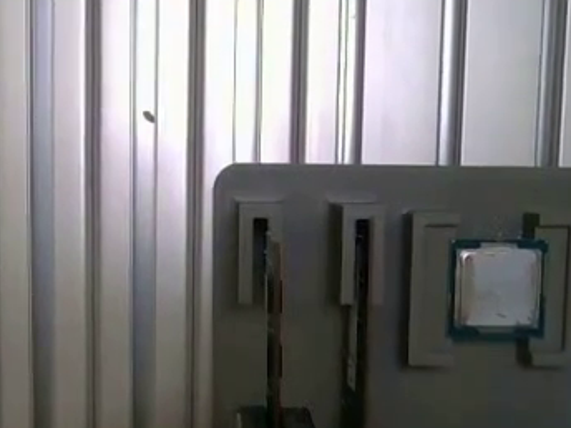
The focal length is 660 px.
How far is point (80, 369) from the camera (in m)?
0.26
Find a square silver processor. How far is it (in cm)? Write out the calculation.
Location: (497, 274)
Edge pixels: (496, 331), (500, 243)
Apparent size = √((500 − 496)² + (331 − 243)²) = 88 px
Actual size ≈ 3.3 cm
Distance = focal length × actual size / apparent size = 660 × 3.3 / 88 = 24.8 cm
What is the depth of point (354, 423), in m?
0.25
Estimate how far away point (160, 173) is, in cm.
25.5
